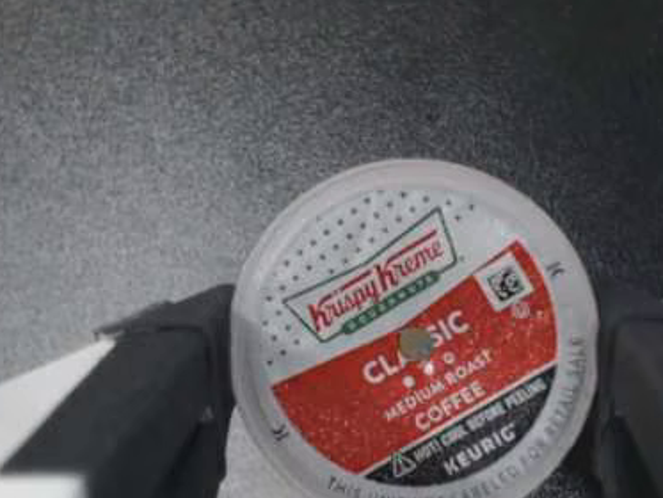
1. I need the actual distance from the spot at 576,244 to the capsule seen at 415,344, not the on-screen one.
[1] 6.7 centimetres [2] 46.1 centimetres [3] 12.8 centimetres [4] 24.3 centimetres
[3] 12.8 centimetres
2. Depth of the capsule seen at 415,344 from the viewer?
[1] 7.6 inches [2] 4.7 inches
[2] 4.7 inches
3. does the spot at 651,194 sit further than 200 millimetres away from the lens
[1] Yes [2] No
[1] Yes
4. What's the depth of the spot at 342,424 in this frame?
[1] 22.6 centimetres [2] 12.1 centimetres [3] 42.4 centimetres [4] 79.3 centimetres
[2] 12.1 centimetres
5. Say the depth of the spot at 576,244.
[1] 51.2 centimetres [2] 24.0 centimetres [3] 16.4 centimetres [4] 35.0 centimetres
[2] 24.0 centimetres
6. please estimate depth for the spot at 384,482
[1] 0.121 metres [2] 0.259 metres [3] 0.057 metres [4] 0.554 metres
[1] 0.121 metres
